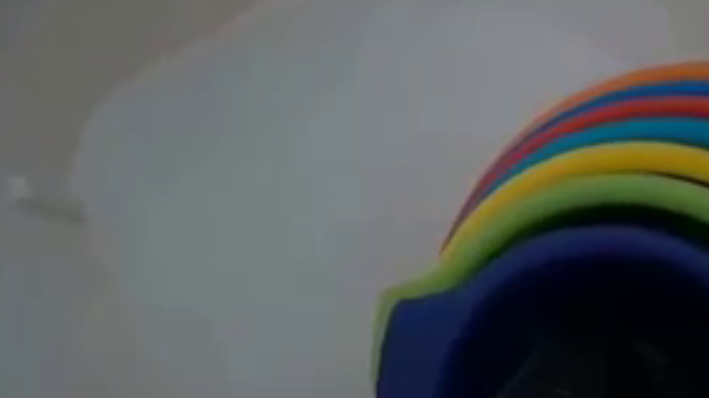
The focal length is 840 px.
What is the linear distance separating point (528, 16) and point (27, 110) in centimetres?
10.1

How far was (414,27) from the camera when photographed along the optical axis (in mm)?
178

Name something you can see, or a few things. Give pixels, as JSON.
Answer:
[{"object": "dark blue cup", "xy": [489, 329]}, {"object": "white basket", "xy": [232, 162]}]

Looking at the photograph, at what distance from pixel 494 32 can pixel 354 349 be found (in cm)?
7.1

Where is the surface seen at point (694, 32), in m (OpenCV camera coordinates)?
(0.072, -0.036, 0.169)

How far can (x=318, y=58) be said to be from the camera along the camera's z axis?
0.179 metres

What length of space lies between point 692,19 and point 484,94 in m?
0.048

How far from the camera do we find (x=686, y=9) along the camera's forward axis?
170mm

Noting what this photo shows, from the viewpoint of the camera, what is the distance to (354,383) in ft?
0.538

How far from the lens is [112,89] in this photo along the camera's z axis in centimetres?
18.6

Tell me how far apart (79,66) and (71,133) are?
0.54 inches

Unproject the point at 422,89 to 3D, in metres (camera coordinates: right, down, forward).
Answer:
(0.014, -0.022, 0.175)

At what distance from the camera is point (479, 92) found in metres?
0.173

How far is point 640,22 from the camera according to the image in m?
0.171

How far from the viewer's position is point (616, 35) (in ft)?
0.563
